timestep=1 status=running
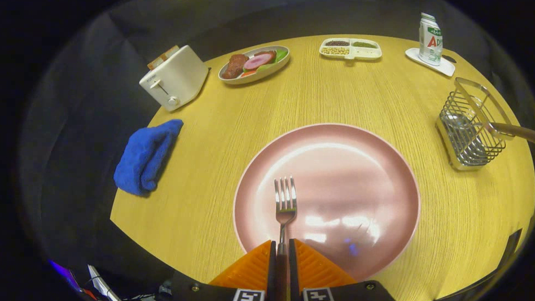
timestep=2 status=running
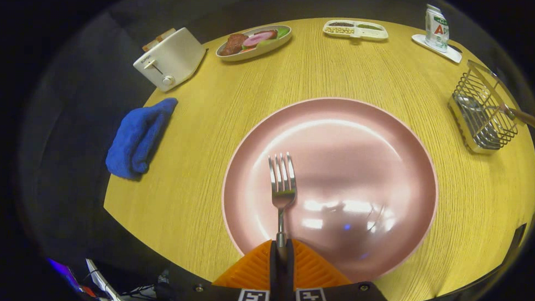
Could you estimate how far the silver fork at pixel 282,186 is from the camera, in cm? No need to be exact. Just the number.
17
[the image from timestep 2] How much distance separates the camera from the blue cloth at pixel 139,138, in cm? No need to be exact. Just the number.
29
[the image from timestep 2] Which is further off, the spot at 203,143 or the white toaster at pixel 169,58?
white toaster at pixel 169,58
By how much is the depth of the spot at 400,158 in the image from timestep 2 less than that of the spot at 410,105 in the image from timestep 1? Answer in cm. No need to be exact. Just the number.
8
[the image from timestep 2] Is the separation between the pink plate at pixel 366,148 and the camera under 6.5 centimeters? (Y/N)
N
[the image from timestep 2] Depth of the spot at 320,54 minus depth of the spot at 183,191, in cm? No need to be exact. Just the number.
6
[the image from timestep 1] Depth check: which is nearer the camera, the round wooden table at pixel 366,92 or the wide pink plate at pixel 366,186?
wide pink plate
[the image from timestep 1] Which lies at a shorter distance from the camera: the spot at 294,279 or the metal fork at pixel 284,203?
spot at 294,279
